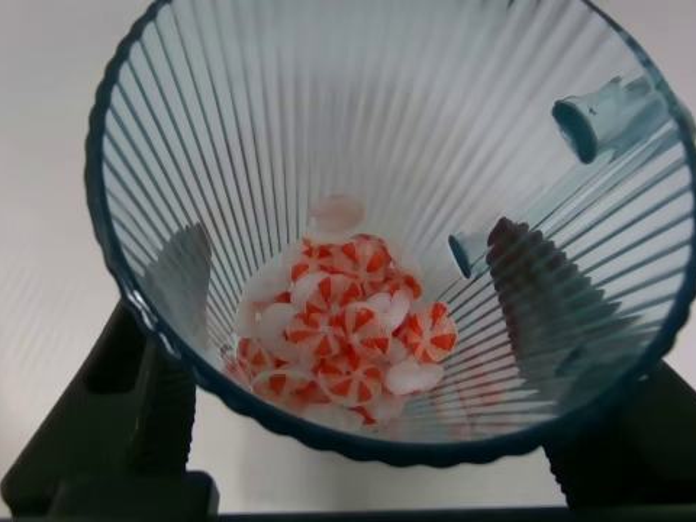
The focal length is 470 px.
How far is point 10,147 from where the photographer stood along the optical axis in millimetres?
219

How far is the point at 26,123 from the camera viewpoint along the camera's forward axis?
225 mm

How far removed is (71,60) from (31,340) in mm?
156

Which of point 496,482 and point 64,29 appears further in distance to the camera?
point 64,29

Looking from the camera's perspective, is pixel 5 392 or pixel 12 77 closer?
pixel 5 392

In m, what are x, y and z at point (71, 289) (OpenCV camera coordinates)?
(-0.120, 0.012, 0.195)

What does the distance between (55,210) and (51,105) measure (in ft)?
0.21

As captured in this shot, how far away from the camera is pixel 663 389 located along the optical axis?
0.08 metres

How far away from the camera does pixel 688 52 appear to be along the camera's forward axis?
287mm

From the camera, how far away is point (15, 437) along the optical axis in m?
0.17

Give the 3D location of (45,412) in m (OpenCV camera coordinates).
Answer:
(-0.119, 0.060, 0.174)

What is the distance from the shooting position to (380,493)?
176 millimetres

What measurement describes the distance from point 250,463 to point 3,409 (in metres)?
0.10

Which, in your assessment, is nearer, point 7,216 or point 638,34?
point 7,216

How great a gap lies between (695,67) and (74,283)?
1.154 ft

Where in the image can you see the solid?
(350, 337)

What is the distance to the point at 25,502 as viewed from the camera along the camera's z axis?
2.29 inches

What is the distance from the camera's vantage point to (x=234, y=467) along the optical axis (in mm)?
174

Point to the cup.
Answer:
[393, 160]
